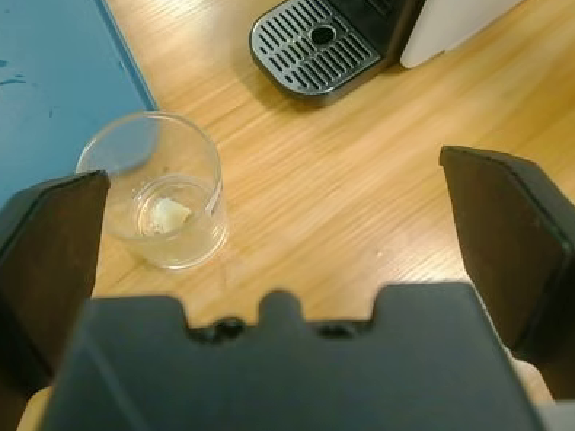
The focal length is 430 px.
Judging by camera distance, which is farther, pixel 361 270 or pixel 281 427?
pixel 361 270

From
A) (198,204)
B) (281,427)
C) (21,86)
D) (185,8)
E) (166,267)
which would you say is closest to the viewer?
(281,427)

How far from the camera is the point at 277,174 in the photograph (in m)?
0.309

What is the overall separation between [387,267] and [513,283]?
20.4 centimetres

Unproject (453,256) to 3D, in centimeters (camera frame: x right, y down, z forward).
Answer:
(11.2, 2.8, 29.8)

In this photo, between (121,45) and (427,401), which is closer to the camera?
(427,401)

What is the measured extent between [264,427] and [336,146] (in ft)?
0.937

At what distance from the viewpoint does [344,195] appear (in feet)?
1.006

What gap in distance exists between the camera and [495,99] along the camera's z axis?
13.37 inches

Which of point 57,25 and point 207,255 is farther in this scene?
point 57,25

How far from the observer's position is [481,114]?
335mm

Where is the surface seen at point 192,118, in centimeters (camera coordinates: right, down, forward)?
(-7.1, -7.3, 31.9)

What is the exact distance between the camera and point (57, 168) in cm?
29.8

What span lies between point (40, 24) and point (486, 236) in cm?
37.5

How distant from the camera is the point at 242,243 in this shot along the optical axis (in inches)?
11.48

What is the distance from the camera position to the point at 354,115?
328 mm

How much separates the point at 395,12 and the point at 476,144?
0.115m

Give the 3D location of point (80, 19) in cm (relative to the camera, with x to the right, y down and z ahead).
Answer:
(-16.7, -15.9, 33.9)

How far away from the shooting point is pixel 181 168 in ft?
0.987

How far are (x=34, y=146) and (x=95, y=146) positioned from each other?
0.108 metres

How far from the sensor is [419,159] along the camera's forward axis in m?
0.319

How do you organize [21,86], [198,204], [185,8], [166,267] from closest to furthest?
[166,267] < [198,204] < [21,86] < [185,8]

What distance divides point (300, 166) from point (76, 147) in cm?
16.2
